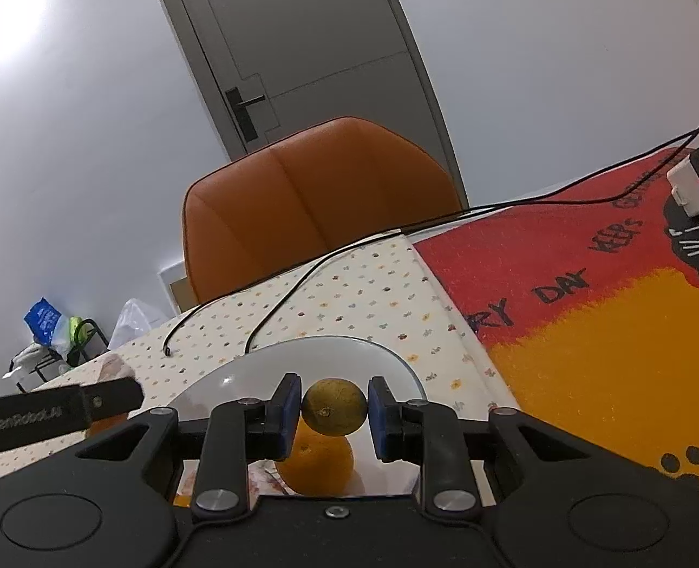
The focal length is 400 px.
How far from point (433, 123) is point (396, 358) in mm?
1557

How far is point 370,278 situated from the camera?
16.59 inches

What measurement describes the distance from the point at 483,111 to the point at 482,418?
122.7 centimetres

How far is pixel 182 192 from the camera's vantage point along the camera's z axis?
61.35 inches

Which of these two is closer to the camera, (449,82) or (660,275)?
(660,275)

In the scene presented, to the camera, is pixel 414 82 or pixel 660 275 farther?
pixel 414 82

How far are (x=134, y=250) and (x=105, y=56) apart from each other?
34.79 inches

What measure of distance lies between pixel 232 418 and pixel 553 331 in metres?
0.239

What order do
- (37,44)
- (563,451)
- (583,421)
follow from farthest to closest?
(37,44), (583,421), (563,451)

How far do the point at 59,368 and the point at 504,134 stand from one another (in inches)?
83.72

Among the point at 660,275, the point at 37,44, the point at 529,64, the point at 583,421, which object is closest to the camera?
the point at 583,421

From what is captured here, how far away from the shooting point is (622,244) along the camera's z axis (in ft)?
1.003

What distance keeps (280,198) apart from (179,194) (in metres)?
1.105

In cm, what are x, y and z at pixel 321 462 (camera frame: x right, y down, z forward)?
(-1.3, 8.8, 18.6)

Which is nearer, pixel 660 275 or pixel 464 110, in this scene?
pixel 660 275

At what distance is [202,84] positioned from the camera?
139.3 centimetres

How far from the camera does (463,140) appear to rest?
4.772 feet

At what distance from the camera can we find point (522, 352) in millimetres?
251

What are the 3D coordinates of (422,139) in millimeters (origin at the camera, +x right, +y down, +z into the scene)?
(304, -601, 1595)

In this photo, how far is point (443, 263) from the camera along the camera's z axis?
39.7 cm

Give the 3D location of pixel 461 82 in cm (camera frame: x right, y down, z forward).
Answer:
(38.9, -69.7, 124.1)

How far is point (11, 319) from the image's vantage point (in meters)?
1.632

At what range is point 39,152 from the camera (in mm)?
1370
